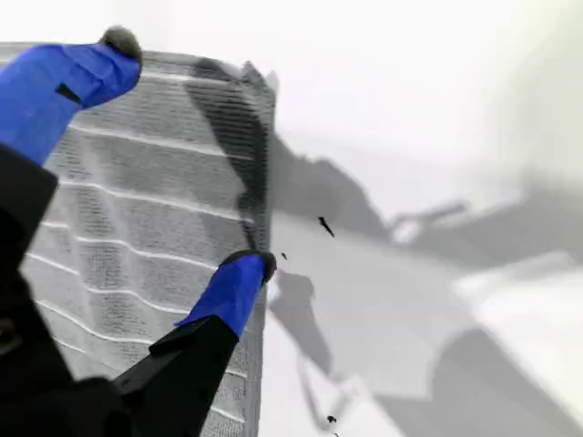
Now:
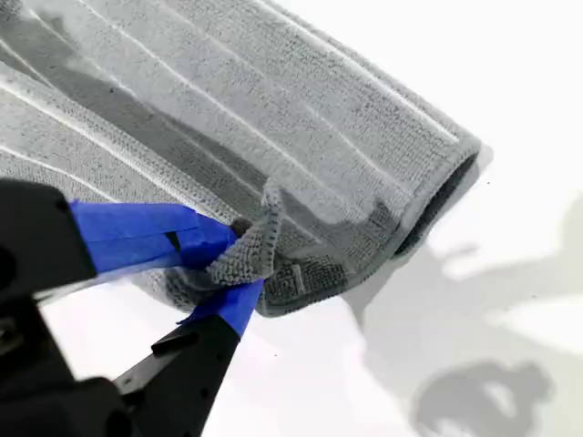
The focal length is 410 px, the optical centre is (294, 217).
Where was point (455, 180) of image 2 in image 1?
out of view
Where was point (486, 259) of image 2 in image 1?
out of view
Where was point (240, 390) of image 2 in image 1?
out of view
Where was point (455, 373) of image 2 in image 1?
out of view
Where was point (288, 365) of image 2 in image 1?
out of view
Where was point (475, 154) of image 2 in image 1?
out of view
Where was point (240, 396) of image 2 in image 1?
out of view
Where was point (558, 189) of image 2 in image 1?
out of view
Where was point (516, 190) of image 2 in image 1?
out of view
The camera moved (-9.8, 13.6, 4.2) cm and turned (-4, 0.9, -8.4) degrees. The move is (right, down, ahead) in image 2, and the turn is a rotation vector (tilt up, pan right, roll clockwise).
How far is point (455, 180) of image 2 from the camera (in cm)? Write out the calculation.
Same point in image 1: out of view, so can't triangulate
Depth ≈ 15.9 cm
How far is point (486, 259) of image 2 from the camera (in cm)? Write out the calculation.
Same point in image 1: out of view, so can't triangulate
Depth ≈ 15.9 cm
